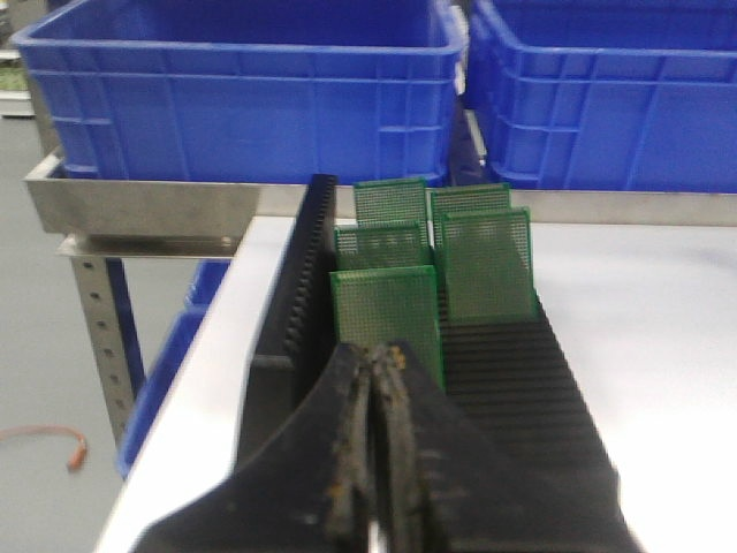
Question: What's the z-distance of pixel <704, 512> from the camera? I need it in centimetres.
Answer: 29.9

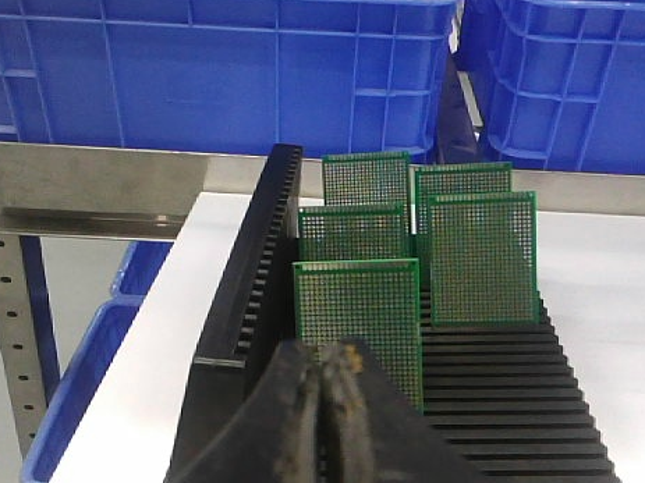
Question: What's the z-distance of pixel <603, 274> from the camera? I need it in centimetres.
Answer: 50.9

